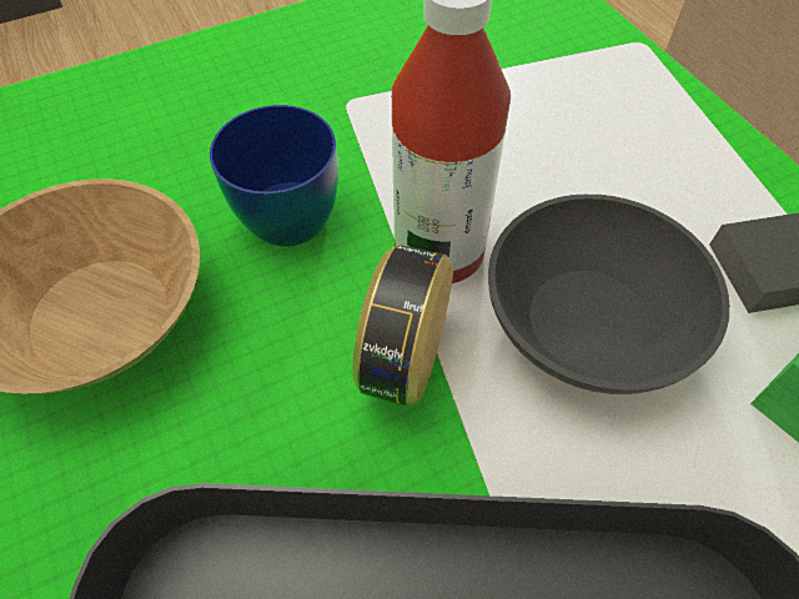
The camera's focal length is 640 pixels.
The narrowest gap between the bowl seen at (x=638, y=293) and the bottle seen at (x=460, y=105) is 1.1 centimetres.
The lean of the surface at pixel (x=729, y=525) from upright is 0°.
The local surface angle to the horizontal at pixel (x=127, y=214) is 57°.
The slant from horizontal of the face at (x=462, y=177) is 90°.
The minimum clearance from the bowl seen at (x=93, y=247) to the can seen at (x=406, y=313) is 10.3 centimetres.
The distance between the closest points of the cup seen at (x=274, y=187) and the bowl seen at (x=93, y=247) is 2.6 centimetres.
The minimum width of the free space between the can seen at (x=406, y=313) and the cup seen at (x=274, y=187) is 6.7 centimetres.
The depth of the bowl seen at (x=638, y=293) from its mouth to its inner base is 4.1 centimetres.
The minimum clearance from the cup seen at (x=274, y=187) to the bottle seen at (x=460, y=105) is 4.0 centimetres.
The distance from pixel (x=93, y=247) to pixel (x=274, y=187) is 12.8 centimetres.
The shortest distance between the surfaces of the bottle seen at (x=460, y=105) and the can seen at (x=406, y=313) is 1.7 centimetres.
